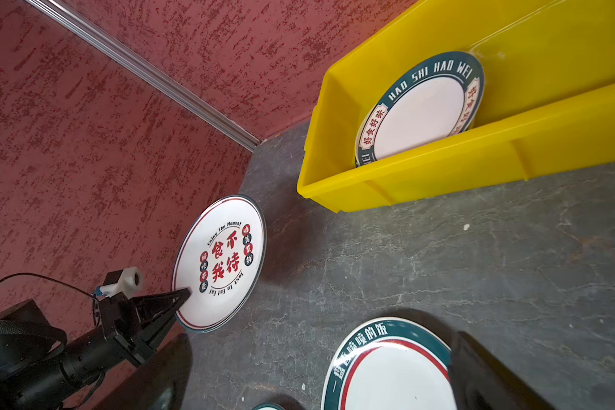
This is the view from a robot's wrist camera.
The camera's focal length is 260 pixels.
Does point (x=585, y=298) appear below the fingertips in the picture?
No.
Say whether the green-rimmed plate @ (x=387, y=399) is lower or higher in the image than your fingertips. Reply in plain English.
In the image, the green-rimmed plate @ (x=387, y=399) appears lower than the fingertips.
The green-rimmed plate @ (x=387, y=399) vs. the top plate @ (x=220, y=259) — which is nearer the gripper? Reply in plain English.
The green-rimmed plate is nearest.
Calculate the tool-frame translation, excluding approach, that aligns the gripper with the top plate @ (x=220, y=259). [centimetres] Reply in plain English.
The alignment correction needed for the top plate @ (x=220, y=259) in the gripper's own frame is 15.6 cm left and 17.6 cm down.
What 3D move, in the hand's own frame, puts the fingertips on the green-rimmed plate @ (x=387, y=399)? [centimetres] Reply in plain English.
It's 7.3 cm right, 20.5 cm down and 9.7 cm forward in the gripper's frame.
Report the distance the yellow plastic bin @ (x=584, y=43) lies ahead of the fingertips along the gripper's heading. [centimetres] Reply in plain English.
25.4 cm or so.
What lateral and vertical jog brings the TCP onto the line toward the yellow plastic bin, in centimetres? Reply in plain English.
Slide 27.8 cm right and 10.3 cm up.
